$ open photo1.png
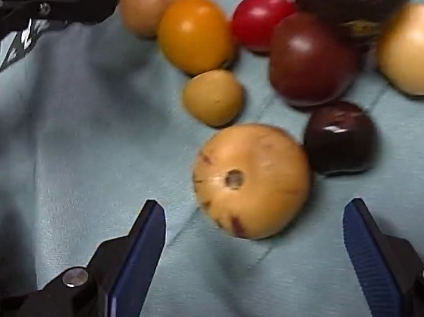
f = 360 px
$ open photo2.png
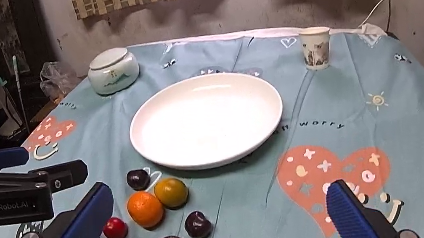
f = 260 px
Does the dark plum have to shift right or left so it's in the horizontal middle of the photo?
right
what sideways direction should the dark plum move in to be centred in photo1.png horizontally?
left
